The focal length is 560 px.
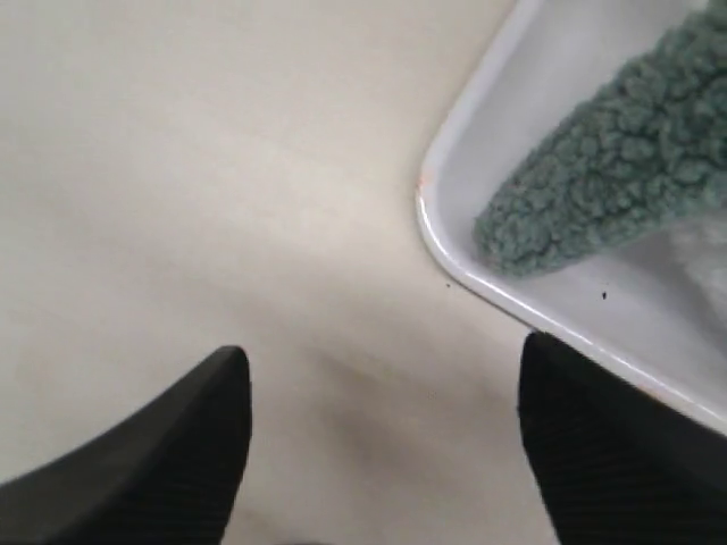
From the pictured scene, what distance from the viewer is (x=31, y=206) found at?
7.60 inches

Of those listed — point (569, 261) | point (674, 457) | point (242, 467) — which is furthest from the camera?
point (569, 261)

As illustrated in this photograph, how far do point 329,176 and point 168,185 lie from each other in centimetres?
5.5

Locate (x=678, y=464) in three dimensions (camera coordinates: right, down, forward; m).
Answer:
(0.037, 0.025, 0.066)

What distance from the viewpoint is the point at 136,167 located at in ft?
0.631

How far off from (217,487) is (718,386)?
0.156 meters

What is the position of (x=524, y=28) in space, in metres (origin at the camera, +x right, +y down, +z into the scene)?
(0.054, -0.074, 0.189)

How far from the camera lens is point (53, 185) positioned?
193 mm

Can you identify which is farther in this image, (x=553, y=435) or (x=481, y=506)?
(x=481, y=506)

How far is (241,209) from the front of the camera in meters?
0.189

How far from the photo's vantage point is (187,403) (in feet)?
0.294

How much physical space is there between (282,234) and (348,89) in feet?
0.178

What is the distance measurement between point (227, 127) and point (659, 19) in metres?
0.148

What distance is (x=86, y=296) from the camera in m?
0.189

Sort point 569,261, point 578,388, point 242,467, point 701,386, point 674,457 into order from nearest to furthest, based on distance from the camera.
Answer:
point 674,457 < point 578,388 < point 242,467 < point 569,261 < point 701,386

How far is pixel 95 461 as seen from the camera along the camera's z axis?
0.073 metres

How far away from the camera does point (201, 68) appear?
19.4cm

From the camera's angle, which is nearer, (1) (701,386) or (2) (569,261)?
(2) (569,261)

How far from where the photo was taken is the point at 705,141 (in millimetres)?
101

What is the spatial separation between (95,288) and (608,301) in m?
0.168

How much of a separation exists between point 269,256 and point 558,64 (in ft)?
0.378

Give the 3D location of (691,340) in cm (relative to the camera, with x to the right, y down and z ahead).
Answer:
(10.2, 2.8, 17.6)

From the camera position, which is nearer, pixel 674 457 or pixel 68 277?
pixel 674 457
